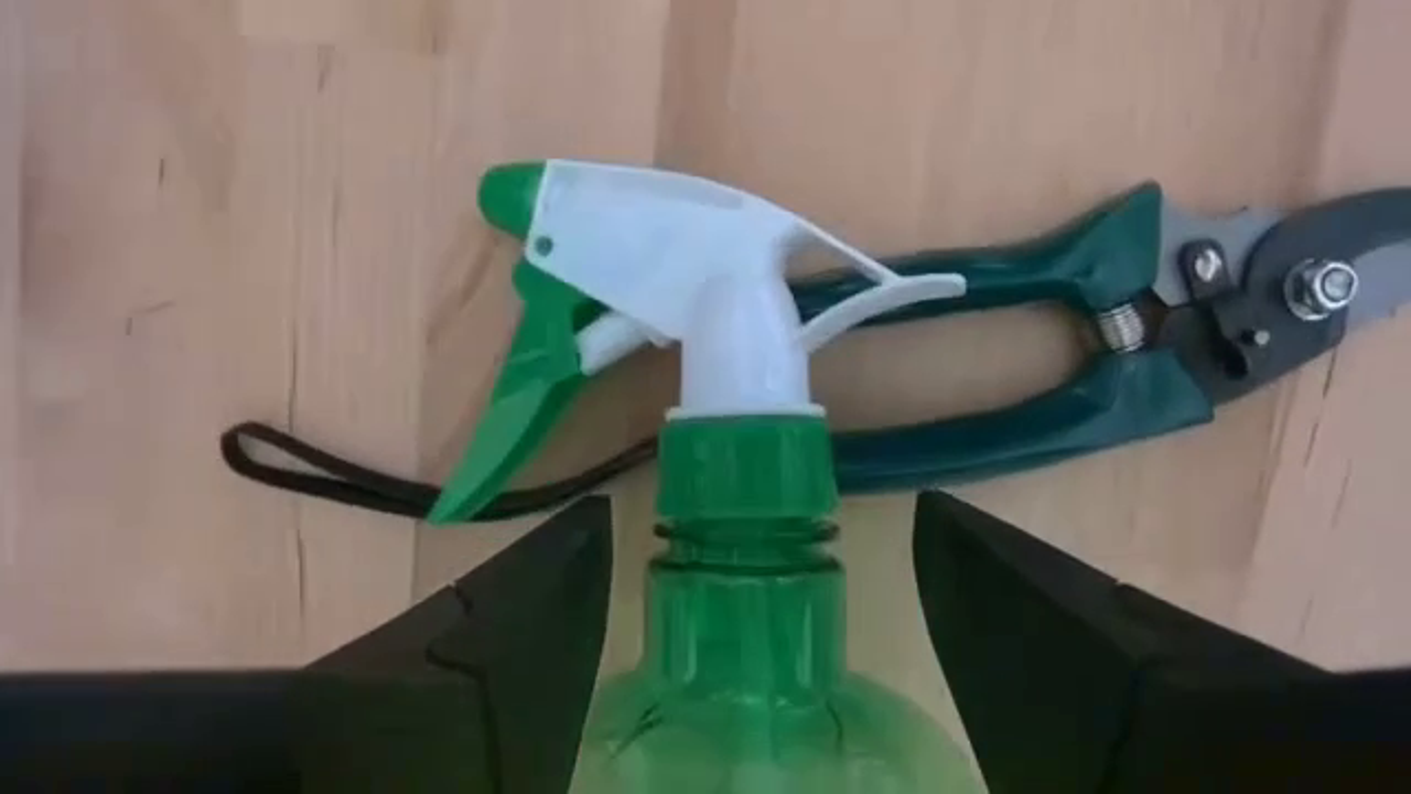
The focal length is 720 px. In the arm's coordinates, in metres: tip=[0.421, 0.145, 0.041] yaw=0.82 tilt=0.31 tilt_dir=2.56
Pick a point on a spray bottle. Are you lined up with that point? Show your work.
Spray bottle: pixel (739, 596)
Going straight down, the gripper lands at: (768, 522)
Gap right in the picture ≈ -0.004 m
Gap up in the picture ≈ -0.010 m
Picture right, in the arm's axes = (cos(yaw), sin(yaw)) = (cos(0.82), sin(0.82)) = (0.682, 0.731)
Picture up, in the arm's axes = (-sin(yaw), cos(yaw)) = (-0.731, 0.682)
Move = gap right · picture right + gap up · picture up = -0.004 · (0.682, 0.731) + (-0.010) · (-0.731, 0.682) = (0.005, -0.010) m
New position = tip + move = (0.421, 0.145) + (0.005, -0.010) = (0.426, 0.135) m
Distance to move = √(0.005² + (-0.010)²) = 0.011 m
Lined up (within 0.02 m)? 0.011 < 0.02, so yes
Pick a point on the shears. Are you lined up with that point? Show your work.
Shears: pixel (1121, 406)
Going straight down, the gripper lands at: (768, 522)
Gap right in the picture ≈ 0.071 m
Gap up in the picture ≈ 0.015 m
Picture right, in the arm's axes = (cos(yaw), sin(yaw)) = (cos(0.82), sin(0.82)) = (0.682, 0.731)
Picture up, in the arm's axes = (-sin(yaw), cos(yaw)) = (-0.731, 0.682)
Move = gap right · picture right + gap up · picture up = 0.071 · (0.682, 0.731) + 0.015 · (-0.731, 0.682) = (0.037, 0.062) m
New position = tip + move = (0.421, 0.145) + (0.037, 0.062) = (0.458, 0.207) m
Distance to move = √(0.037² + 0.062²) = 0.072 m
Lined up (within 0.02 m)? 0.072 ≥ 0.02, so no
